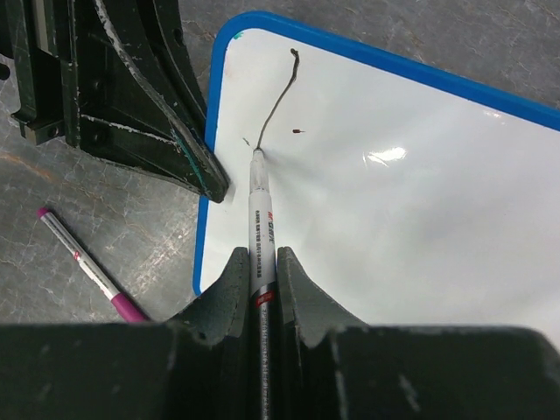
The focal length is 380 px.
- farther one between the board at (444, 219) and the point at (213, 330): the board at (444, 219)
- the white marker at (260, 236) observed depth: 14.2 cm
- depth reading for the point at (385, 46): 30.5 cm
